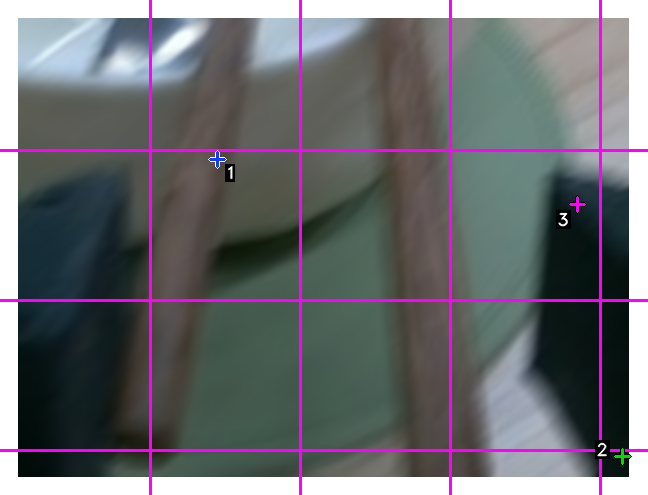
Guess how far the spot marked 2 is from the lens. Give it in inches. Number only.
3.3
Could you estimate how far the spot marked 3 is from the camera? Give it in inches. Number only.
3.5
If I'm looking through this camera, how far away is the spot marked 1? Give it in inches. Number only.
3.7
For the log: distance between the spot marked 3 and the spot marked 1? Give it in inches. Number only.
1.3
